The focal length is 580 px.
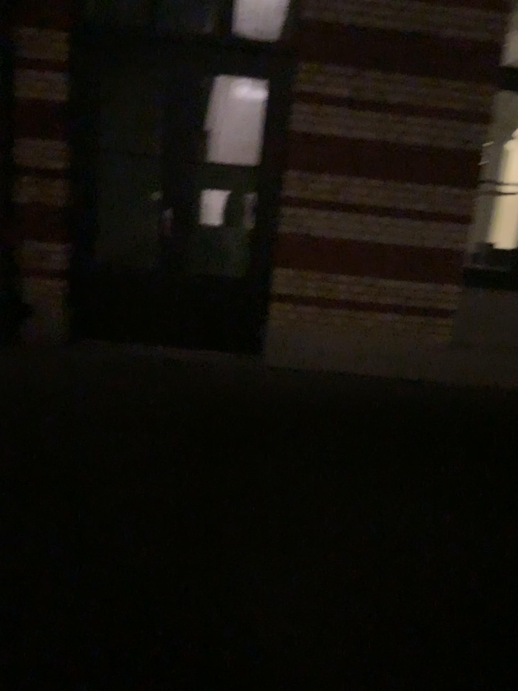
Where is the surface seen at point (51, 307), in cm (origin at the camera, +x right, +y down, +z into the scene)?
(-170, -25, 474)

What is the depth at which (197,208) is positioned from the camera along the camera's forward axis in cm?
481

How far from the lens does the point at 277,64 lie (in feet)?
14.7

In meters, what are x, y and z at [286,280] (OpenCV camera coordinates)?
(0.23, -0.47, 4.74)

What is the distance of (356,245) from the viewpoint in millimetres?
4684

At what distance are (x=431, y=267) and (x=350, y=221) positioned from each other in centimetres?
77

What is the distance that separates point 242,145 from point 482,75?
191 cm

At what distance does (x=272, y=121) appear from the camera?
182 inches

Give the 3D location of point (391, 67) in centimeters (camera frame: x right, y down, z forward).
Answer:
(100, -203, 435)

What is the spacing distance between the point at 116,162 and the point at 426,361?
3.06 meters

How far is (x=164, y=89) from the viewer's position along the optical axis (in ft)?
15.0

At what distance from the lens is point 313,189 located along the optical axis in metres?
4.57

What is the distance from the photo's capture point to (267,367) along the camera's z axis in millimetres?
4840

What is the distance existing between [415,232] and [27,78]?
3190 millimetres

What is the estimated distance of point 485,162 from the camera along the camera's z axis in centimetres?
455

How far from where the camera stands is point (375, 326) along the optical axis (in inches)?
191
